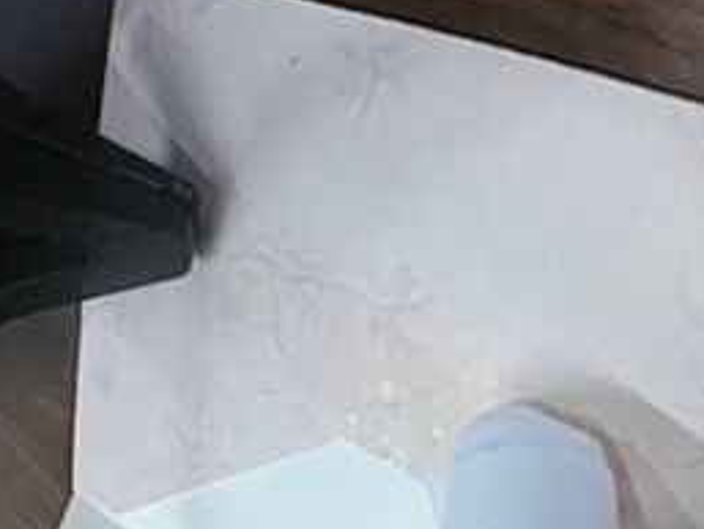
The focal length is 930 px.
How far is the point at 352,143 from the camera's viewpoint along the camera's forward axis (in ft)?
0.434

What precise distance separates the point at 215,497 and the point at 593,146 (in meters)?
0.096

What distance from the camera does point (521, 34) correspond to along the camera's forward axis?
0.113 metres

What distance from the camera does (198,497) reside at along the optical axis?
6.57 inches

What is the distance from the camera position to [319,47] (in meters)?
0.135

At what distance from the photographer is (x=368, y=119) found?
5.12 inches

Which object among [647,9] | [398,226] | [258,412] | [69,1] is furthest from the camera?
[69,1]

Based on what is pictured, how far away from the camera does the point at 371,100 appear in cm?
12.9

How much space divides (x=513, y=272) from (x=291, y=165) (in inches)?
1.62

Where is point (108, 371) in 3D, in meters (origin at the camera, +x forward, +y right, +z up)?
(0.182, -0.049, -0.021)

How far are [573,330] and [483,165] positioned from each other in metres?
0.024

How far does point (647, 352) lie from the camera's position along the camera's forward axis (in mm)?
106

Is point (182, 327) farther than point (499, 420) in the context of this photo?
Yes

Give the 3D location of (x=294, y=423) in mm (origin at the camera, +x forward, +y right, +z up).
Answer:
(148, -9, -25)

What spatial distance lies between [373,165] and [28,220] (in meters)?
0.052

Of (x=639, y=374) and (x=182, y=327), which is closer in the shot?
(x=639, y=374)

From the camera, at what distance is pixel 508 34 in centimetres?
11.4

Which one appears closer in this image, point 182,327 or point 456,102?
point 456,102

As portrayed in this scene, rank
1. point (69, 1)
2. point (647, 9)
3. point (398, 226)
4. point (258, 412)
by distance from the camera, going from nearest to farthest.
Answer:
point (647, 9)
point (398, 226)
point (258, 412)
point (69, 1)

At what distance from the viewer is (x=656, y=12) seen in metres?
0.101

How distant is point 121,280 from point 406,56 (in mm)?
61

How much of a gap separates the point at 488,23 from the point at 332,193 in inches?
1.38

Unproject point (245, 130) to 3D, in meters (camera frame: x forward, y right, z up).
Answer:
(0.147, -0.017, 0.021)
